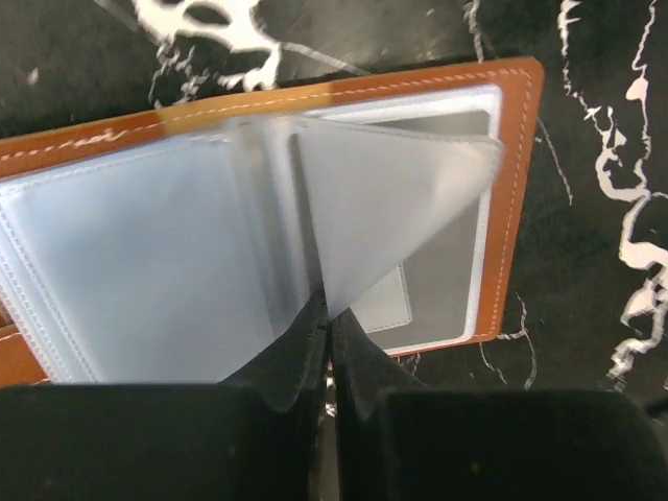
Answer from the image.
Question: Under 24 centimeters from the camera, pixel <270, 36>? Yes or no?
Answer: yes

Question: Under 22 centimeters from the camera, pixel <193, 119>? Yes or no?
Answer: yes

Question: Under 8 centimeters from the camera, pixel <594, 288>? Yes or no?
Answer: no

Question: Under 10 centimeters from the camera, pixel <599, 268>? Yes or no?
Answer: no

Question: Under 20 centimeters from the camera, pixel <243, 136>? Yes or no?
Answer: yes

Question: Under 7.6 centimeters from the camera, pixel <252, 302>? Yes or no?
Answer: no

